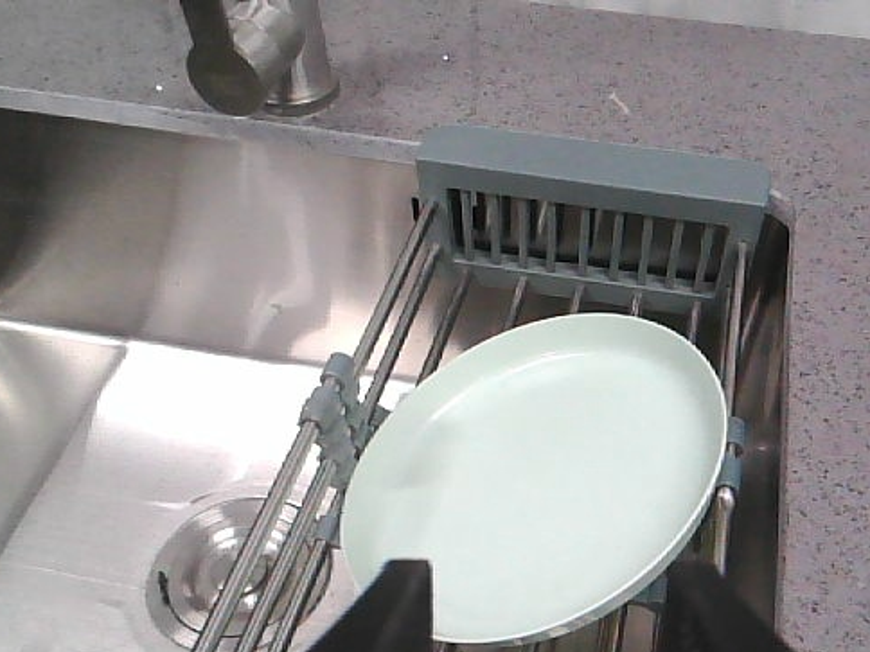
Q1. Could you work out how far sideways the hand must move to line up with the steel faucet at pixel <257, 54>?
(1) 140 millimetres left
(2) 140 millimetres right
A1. (1)

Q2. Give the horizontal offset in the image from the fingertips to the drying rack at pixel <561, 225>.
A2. 7 millimetres right.

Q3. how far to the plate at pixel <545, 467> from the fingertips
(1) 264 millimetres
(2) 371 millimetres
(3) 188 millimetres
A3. (1)

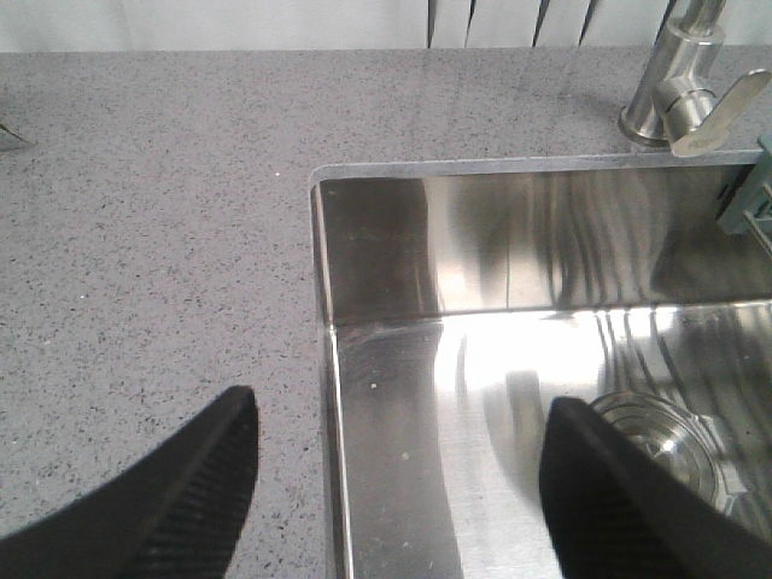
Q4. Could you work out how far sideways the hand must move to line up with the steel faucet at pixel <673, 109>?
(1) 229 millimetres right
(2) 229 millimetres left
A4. (1)

